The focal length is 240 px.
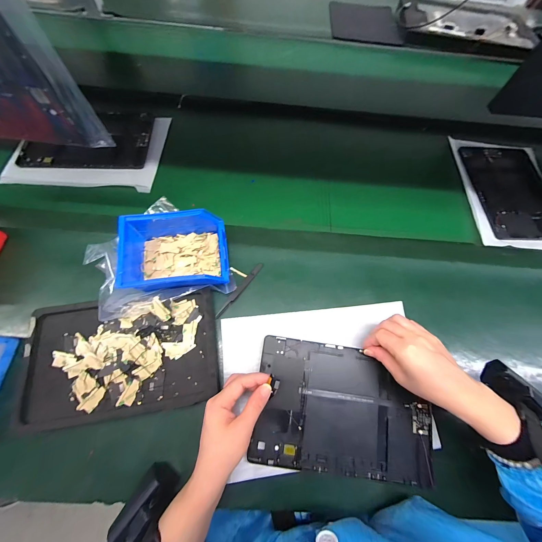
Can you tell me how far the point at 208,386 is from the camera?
31.7 centimetres

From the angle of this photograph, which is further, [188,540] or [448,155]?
[448,155]

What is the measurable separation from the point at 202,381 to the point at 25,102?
1.196ft

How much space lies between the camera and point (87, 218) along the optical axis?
0.444 m

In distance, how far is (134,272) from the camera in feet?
1.162

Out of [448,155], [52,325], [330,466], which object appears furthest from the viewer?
[448,155]

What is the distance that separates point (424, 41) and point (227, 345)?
3.332ft

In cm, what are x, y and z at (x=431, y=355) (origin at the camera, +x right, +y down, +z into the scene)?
(18.7, 9.9, 27.7)

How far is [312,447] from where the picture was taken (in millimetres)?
312

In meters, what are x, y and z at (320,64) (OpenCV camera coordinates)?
(0.149, -0.620, 0.716)

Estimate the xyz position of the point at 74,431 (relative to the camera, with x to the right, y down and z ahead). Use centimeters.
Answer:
(-25.6, 21.0, 31.2)

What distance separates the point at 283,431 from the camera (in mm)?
315

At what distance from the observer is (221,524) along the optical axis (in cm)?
35.9

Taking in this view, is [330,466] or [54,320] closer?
[330,466]

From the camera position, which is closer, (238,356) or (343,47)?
(238,356)

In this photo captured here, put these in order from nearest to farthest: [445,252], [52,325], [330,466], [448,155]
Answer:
[330,466]
[52,325]
[445,252]
[448,155]

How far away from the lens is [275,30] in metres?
0.775

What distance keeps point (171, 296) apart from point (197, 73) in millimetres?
786

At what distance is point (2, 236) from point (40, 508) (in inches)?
47.98

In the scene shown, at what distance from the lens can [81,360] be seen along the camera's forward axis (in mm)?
340

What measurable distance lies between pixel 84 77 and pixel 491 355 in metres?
1.244

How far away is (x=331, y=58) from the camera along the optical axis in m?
0.712

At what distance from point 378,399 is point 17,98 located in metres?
0.536
